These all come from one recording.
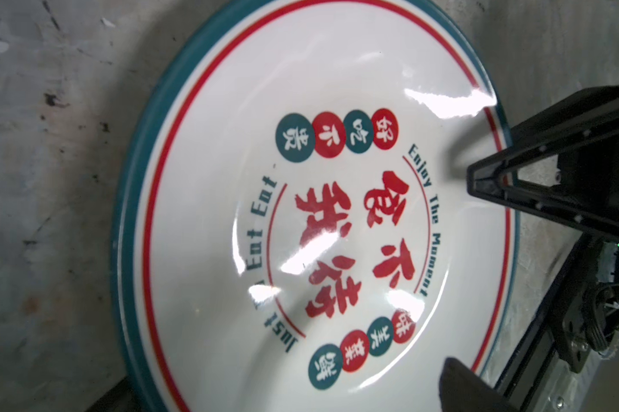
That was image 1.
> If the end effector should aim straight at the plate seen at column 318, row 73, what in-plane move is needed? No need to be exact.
Right 9 mm, then up 79 mm.
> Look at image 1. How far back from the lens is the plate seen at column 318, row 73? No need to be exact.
118 mm.
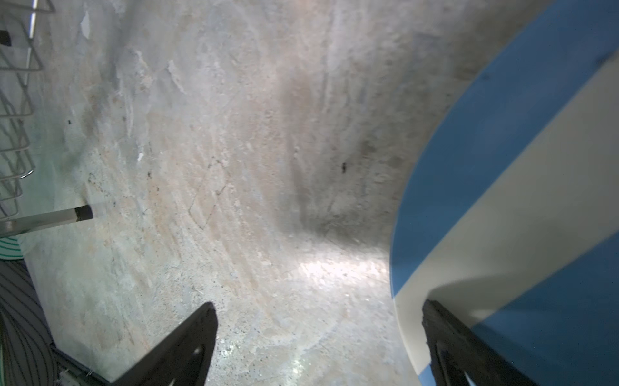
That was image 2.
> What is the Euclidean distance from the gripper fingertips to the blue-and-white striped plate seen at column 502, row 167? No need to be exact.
87 mm.
